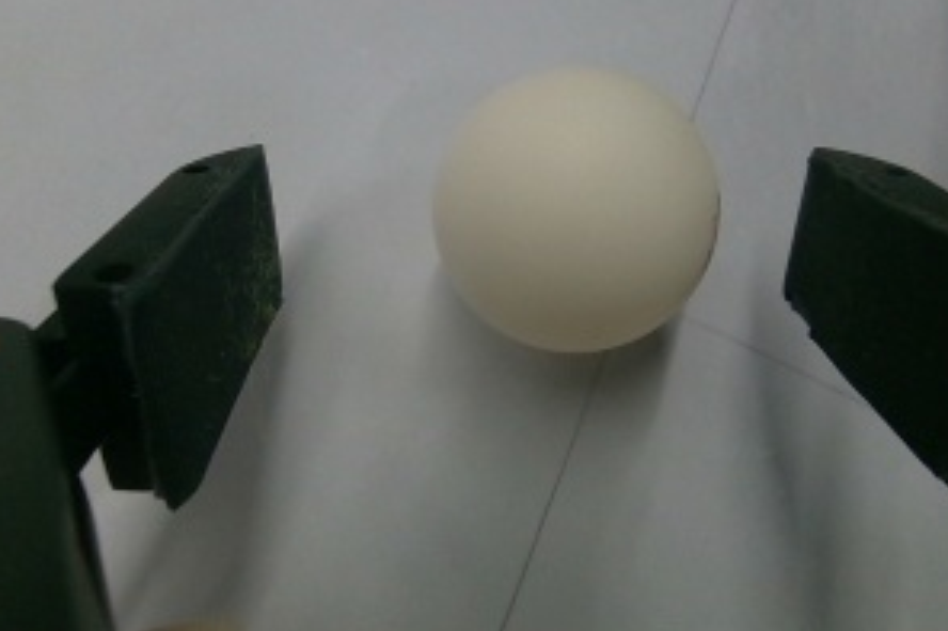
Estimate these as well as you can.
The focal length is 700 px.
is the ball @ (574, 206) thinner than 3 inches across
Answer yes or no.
Yes
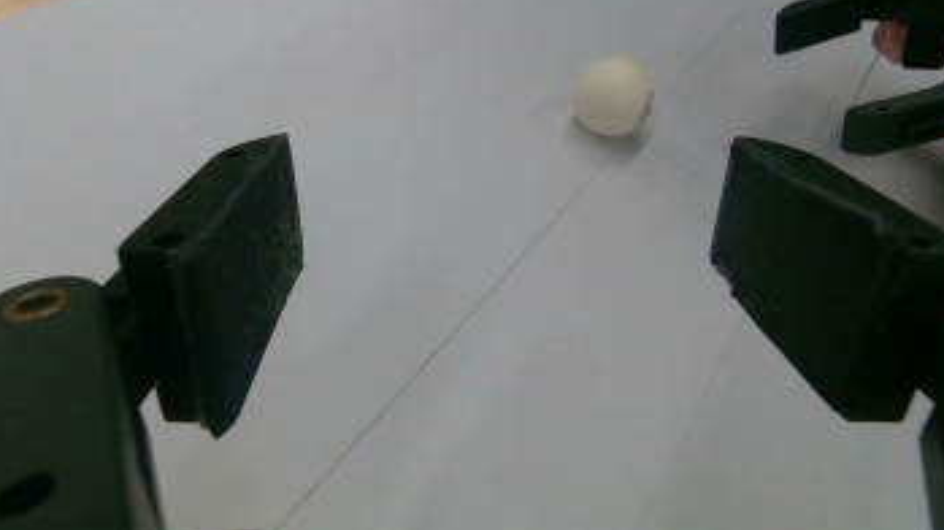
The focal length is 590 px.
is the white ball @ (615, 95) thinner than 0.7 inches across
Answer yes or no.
No
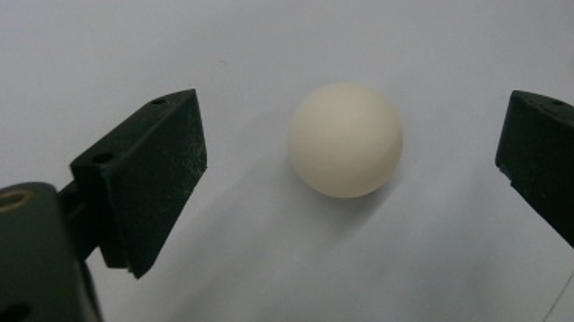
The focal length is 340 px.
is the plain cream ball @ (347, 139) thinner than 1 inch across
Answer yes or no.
No
